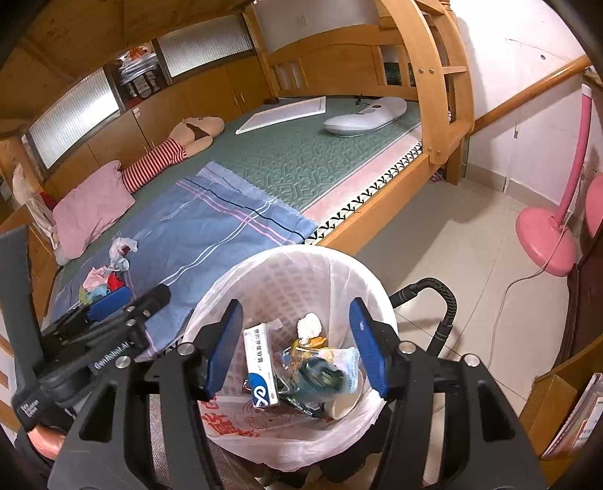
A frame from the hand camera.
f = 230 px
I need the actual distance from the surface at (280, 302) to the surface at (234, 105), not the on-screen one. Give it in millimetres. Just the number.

1693

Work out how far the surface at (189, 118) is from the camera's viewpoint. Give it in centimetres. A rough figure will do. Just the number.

117

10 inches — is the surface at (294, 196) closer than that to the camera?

No.

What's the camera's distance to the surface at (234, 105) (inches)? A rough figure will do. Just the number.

60

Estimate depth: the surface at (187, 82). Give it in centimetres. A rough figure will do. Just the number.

122

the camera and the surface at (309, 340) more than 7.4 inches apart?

Yes.

